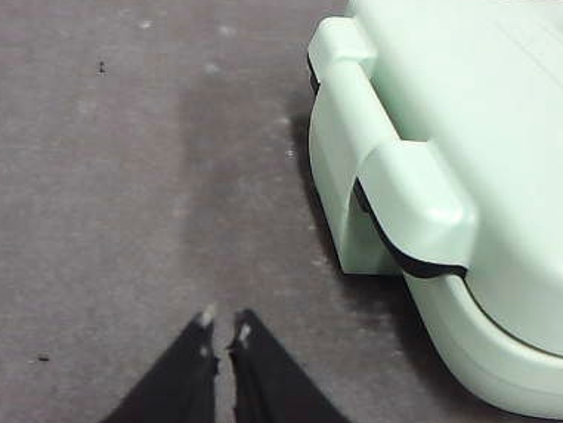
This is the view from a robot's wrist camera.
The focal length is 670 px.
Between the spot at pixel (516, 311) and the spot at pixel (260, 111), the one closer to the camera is the spot at pixel (516, 311).
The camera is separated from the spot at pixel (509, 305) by 22.2cm.
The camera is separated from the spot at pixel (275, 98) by 44.5cm.
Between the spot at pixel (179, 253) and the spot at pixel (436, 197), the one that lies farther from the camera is the spot at pixel (179, 253).
